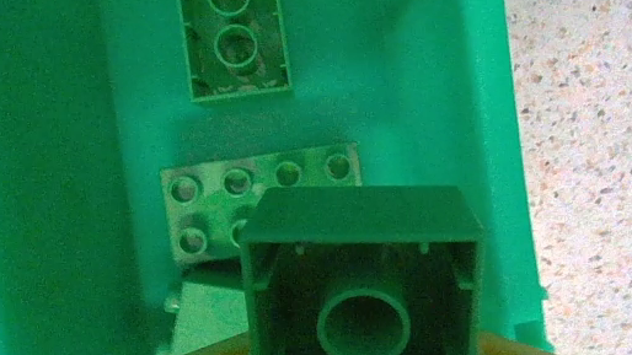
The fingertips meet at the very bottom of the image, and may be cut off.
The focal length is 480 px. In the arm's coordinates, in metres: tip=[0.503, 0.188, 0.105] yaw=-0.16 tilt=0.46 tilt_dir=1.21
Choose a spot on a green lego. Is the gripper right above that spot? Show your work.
Green lego: at (363, 283)
Spot straight below the gripper: (365, 354)
Gap right in the image ≈ -0.003 m
Gap up in the image ≈ 0.020 m
Image right, in the arm's axes = (cos(yaw), sin(yaw)) = (cos(-0.16), sin(-0.16)) = (0.987, -0.159)
Image up, in the arm's axes = (-sin(yaw), cos(yaw)) = (0.159, 0.987)
Move = gap right * image right + gap up * image up = -0.003 * (0.987, -0.159) + 0.020 * (0.159, 0.987) = (0.000, 0.020) m
Target = tip + move = (0.503, 0.188) + (0.000, 0.020) = (0.503, 0.208) m
Distance to move = sqrt(0.000^2 + 0.020^2) = 0.02000 m
Lined up (within 0.02 m)? 0.02000 >= 0.02, so no
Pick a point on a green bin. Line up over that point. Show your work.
Green bin: at (480, 60)
Spot straight below the gripper: (365, 354)
Gap right in the image ≈ 0.026 m
Gap up in the image ≈ 0.059 m
Image right, in the arm's axes = (cos(yaw), sin(yaw)) = (cos(-0.16), sin(-0.16)) = (0.987, -0.159)
Image up, in the arm's axes = (-sin(yaw), cos(yaw)) = (0.159, 0.987)
Move = gap right * image right + gap up * image up = 0.026 * (0.987, -0.159) + 0.059 * (0.159, 0.987) = (0.035, 0.054) m
Target = tip + move = (0.503, 0.188) + (0.035, 0.054) = (0.538, 0.242) m
Distance to move = sqrt(0.035^2 + 0.054^2) = 0.064 m
Lined up before the move (within 0.02 m)? 0.064 >= 0.02, so no
